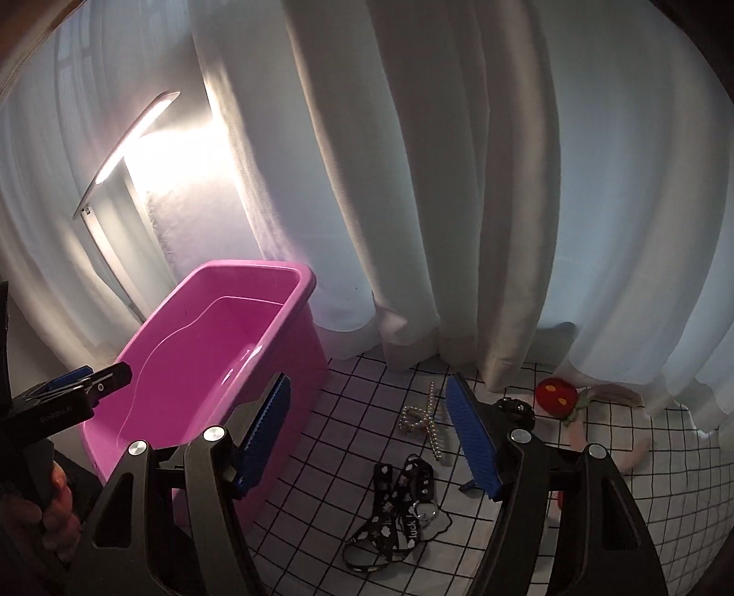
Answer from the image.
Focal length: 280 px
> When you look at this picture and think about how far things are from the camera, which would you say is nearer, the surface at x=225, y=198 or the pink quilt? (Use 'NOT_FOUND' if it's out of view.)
NOT_FOUND
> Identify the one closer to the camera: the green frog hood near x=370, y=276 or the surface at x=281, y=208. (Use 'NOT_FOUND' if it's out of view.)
NOT_FOUND
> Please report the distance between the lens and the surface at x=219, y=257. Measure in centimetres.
43.0 cm
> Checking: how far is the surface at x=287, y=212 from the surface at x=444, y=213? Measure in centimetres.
16.2 cm
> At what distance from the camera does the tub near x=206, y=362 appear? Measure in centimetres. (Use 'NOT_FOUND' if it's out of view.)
43.1 cm
